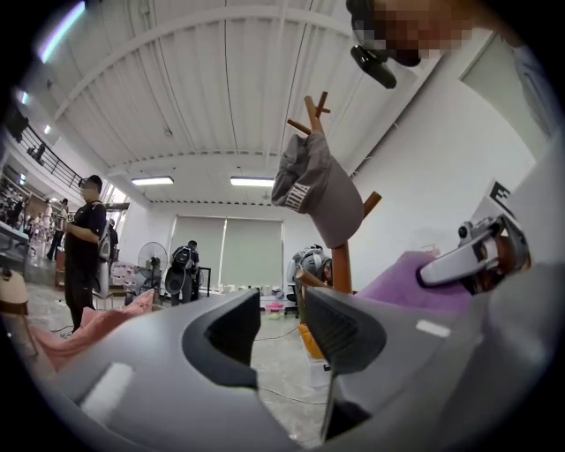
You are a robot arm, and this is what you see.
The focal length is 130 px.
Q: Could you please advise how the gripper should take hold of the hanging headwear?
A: Pinch the brim gently, then lift it off the peg.
Q: How far back from the lens is the pole near <341, 265>? Reply in plain English.
A: The image puts the pole near <341, 265> at a depth of 0.7 feet.
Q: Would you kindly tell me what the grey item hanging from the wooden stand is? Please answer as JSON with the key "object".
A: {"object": "cap"}
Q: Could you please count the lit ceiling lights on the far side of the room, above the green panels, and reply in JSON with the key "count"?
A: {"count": 2}
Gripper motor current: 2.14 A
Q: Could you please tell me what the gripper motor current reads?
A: The gripper motor current reads 2.14 A.
Q: Estimate how far from the lens the point at <184, 173> is. Reply in plain English.
A: The range from the camera to the point at <184, 173> is 7.5 feet.
